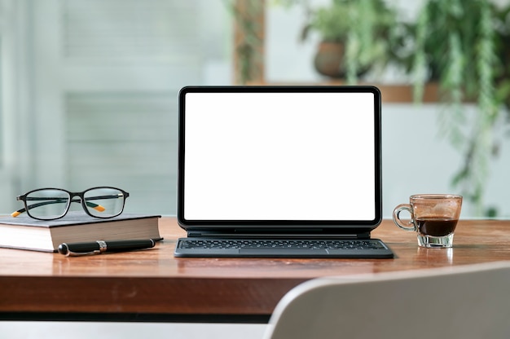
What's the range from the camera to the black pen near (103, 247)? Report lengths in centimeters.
Approx. 117.8 cm.
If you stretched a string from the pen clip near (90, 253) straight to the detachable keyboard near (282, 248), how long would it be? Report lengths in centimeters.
Approx. 22.4 cm.
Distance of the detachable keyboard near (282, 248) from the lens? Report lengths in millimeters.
Approx. 1185 mm.
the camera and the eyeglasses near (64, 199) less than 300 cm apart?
Yes.
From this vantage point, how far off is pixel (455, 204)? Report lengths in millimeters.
Approx. 1214 mm.
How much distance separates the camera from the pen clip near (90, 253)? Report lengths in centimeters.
Approx. 116.9 cm.
